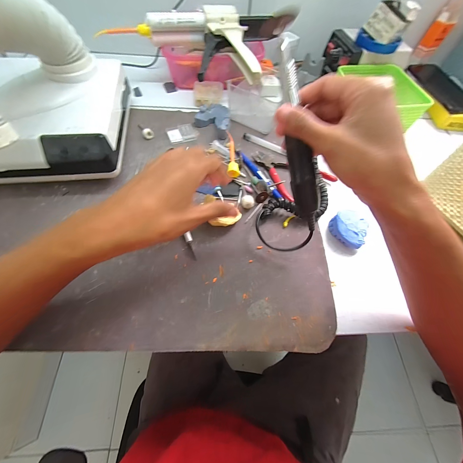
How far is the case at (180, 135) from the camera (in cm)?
36.3
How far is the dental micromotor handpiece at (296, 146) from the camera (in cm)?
21.0
